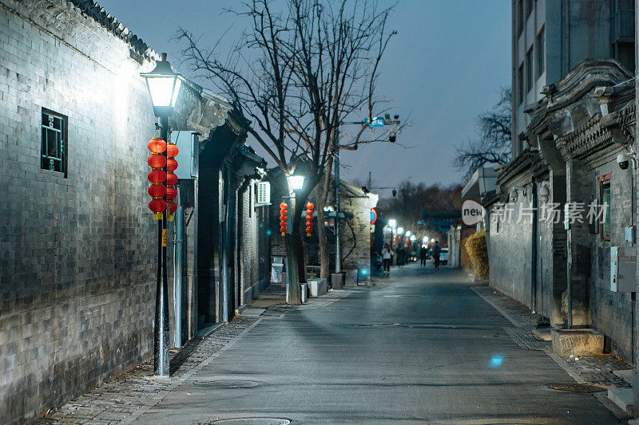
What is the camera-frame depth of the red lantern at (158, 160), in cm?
1068.8
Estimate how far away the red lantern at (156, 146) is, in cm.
1069.5
